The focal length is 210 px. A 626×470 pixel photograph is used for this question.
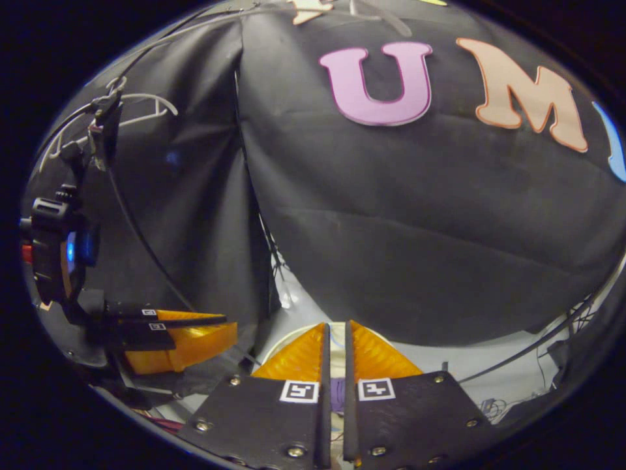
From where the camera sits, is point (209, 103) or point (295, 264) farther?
point (295, 264)

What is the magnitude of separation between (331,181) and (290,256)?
0.381 metres

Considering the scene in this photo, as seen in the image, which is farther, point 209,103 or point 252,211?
point 252,211

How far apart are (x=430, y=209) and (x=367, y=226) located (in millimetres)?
179

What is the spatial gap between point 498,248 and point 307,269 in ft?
2.132

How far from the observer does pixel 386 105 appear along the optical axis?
14.50 inches

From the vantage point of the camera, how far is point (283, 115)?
1.596 feet

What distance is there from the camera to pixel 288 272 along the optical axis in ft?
3.365

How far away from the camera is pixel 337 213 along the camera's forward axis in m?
0.574

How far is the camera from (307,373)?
0.072 meters

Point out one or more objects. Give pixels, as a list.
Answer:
- bare white hanger (140,104)

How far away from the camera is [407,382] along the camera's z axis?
51 mm

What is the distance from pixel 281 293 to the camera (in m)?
1.072

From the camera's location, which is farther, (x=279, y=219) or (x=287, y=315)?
(x=287, y=315)

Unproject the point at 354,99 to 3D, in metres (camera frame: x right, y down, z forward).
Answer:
(0.090, -0.377, 0.397)

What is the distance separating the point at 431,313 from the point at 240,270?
71.6 cm

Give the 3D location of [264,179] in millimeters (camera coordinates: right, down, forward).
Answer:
(-159, -200, 631)

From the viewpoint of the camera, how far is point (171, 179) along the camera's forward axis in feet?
1.550
